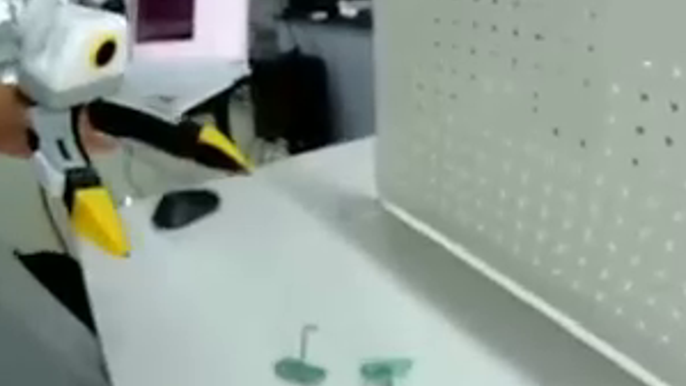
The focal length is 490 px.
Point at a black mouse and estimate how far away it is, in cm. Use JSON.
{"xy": [180, 210], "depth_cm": 63.3}
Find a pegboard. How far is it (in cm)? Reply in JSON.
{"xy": [563, 86], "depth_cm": 35.4}
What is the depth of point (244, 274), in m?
0.524
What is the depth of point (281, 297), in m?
0.486
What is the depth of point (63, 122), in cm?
30.3
